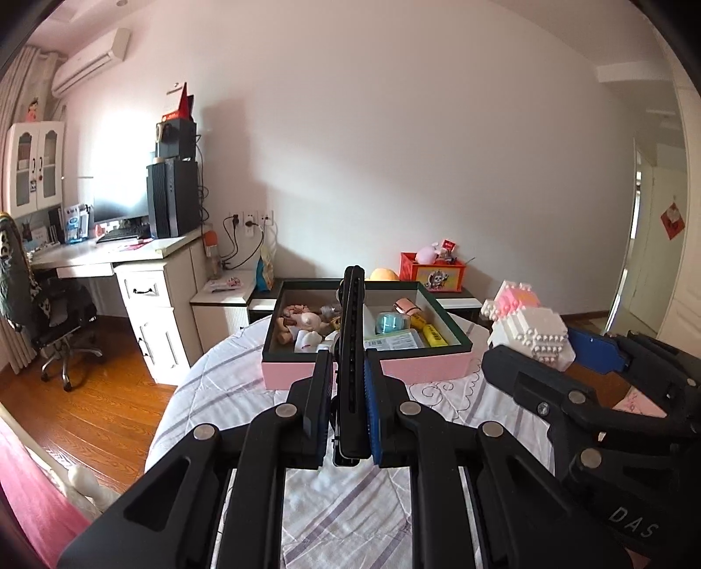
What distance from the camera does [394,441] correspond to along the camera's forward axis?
0.070 m

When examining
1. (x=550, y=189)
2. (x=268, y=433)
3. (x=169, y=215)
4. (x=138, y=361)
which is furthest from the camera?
(x=550, y=189)

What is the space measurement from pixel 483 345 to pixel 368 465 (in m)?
0.306

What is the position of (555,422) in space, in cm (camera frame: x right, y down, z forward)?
(7.3, 4.7, 6.3)

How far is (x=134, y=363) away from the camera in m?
1.239

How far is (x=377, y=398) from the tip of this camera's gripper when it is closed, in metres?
0.047

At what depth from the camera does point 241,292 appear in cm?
122.2

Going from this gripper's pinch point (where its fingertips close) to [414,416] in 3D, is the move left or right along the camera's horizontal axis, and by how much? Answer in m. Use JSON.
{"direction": "right", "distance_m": 0.022}

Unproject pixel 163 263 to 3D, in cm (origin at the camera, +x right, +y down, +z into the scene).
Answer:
(-73.2, -9.9, 91.8)

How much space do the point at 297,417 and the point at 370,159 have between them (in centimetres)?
148.6

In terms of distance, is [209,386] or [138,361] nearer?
[209,386]

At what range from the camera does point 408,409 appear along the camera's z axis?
7.9cm

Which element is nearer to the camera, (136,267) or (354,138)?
(136,267)

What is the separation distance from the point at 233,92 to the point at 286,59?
0.355 meters

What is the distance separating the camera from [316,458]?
0.215ft

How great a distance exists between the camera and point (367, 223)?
4.860ft

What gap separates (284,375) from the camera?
32.1 centimetres

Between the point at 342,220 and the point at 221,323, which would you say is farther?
the point at 342,220

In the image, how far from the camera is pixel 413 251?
5.138ft

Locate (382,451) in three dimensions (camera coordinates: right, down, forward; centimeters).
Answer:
(1.1, 4.7, 6.7)

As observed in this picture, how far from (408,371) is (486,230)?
156.0 cm

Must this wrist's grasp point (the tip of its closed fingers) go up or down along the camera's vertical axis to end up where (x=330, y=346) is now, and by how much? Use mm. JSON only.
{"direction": "down", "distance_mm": 41}

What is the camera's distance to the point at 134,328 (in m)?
1.005

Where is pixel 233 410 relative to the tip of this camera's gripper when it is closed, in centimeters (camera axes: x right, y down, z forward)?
(-13.3, 11.3, 15.1)

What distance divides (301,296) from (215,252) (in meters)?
1.051

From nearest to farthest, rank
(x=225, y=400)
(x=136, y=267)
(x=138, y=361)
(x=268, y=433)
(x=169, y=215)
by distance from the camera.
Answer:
(x=268, y=433), (x=225, y=400), (x=136, y=267), (x=169, y=215), (x=138, y=361)

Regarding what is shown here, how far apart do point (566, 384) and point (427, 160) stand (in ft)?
5.138
